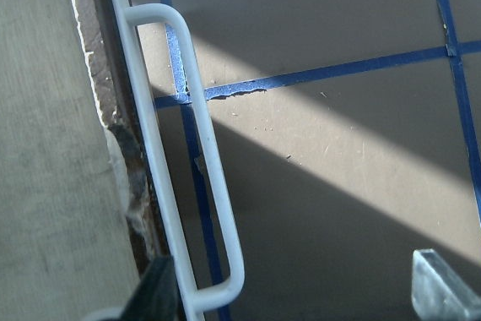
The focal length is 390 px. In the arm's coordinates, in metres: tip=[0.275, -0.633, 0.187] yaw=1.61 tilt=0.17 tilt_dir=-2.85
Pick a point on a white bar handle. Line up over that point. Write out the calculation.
White bar handle: at (207, 299)
Where the gripper would land: (287, 197)
Error right in the image ≈ -0.044 m
Error up in the image ≈ -0.032 m
Image right, in the arm's axes = (cos(yaw), sin(yaw)) = (cos(1.61), sin(1.61)) = (-0.039, 0.999)
Image up, in the arm's axes = (-sin(yaw), cos(yaw)) = (-0.999, -0.039)
Move = error right × image right + error up × image up = -0.044 × (-0.039, 0.999) + (-0.032) × (-0.999, -0.039) = (0.034, -0.043) m
Goal = tip + move = (0.275, -0.633) + (0.034, -0.043) = (0.309, -0.676) m
Length of the move = √(0.034² + (-0.043)²) = 0.055 m
Lined up before moving (within 0.02 m)? 0.055 ≥ 0.02, so no
